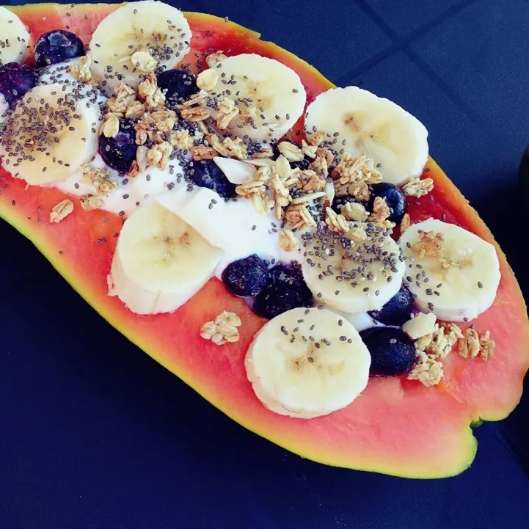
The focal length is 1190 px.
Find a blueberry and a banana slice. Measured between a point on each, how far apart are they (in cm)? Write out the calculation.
Blueberry: pixel (283, 292), depth: about 31.2 cm
Banana slice: pixel (307, 363), depth: about 30.2 cm
Offset in the image plane: about 1.8 cm
Depth offset = 31.2 - 30.2 = 1.0 cm
Total distance = sqrt(offset in the image plane^2 + depth offset^2) = sqrt(1.8^2 + 1.0^2) = 2.1 cm
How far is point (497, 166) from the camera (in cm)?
38.0
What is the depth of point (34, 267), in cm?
34.6
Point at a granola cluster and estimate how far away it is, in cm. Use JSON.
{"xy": [442, 346], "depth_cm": 31.1}
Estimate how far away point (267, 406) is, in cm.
30.8
